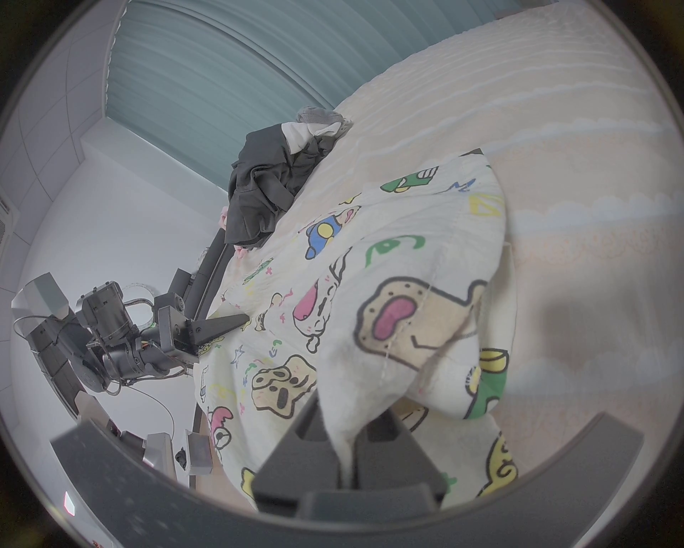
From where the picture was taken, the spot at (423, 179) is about 0.140 m away.
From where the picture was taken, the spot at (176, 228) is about 1.584 m away.
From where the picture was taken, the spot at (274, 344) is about 0.157 m away.
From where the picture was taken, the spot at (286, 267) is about 0.185 m away.
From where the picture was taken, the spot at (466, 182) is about 0.108 m away.
